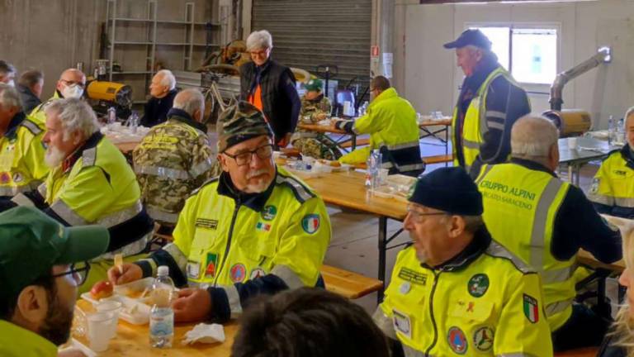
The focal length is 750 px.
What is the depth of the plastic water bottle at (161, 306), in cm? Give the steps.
Edges: (162, 265), (162, 348)
Real span ≈ 25.9 cm
Span in pixels = 348 - 265 = 83 px
Depth = focal length * real span / span in pixels = 750 * 25.9 / 83 = 234.0 cm
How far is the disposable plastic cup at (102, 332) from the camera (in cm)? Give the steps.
Edges: (100, 312), (100, 352)
Real span ≈ 12.7 cm
Span in pixels = 352 - 312 = 40 px
Depth = focal length * real span / span in pixels = 750 * 12.7 / 40 = 238.1 cm
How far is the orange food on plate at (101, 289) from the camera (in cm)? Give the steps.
Edges: (90, 290), (112, 290)
Real span ≈ 8.3 cm
Span in pixels = 112 - 90 = 22 px
Depth = focal length * real span / span in pixels = 750 * 8.3 / 22 = 283.0 cm
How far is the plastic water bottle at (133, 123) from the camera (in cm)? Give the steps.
Edges: (133, 111), (132, 133)
Real span ≈ 22.8 cm
Span in pixels = sqrt((133 - 132)^2 + (133 - 111)^2) = 22 px
Depth = focal length * real span / span in pixels = 750 * 22.8 / 22 = 777.3 cm
